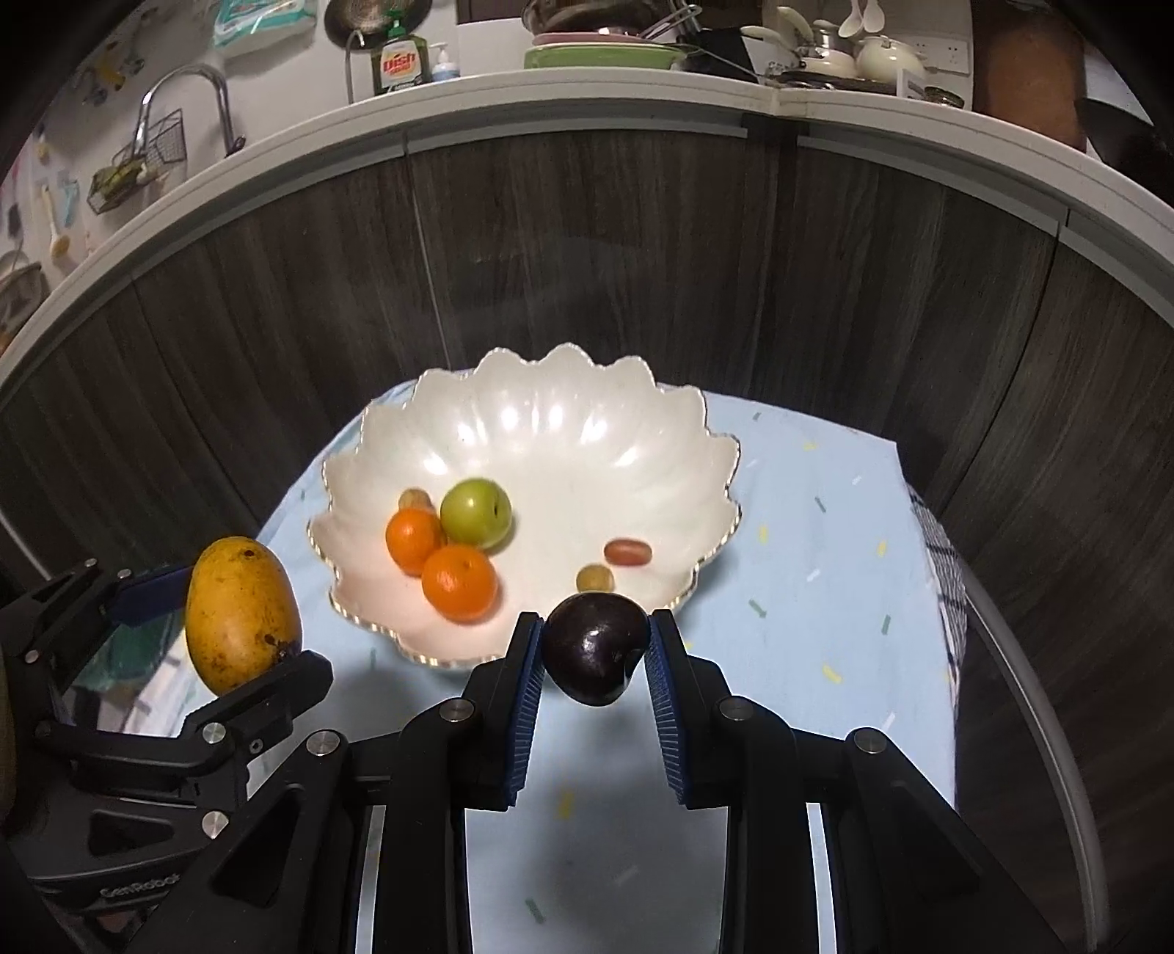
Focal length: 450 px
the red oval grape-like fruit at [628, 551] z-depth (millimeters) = 286
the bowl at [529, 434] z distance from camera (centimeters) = 38
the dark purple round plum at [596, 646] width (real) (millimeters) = 25
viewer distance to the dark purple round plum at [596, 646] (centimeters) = 10
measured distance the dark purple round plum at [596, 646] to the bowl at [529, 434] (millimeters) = 295
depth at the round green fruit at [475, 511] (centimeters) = 28
